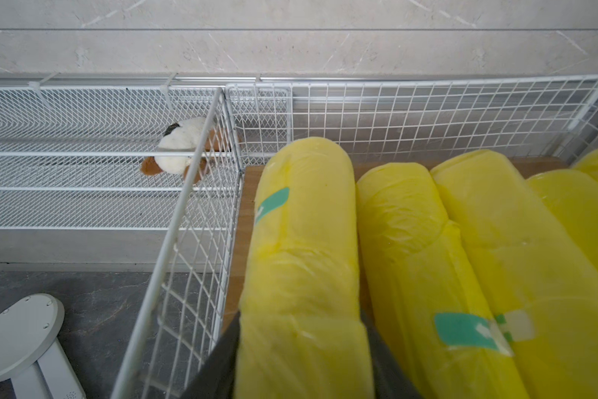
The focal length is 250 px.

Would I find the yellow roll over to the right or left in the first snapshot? right
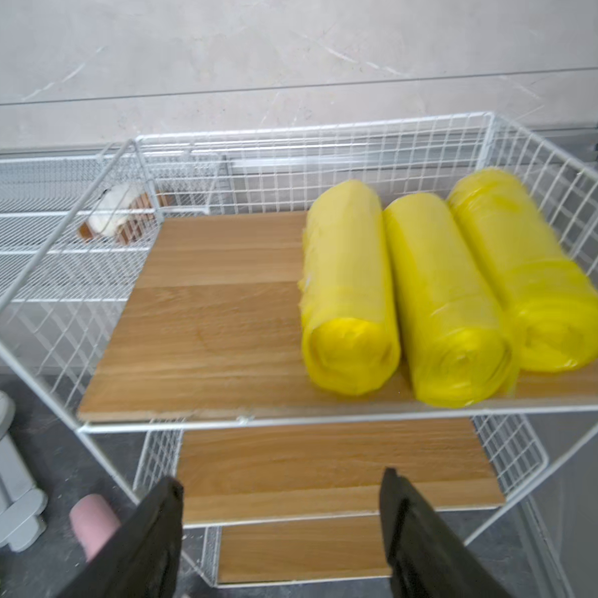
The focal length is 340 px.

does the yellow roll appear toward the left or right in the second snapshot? right
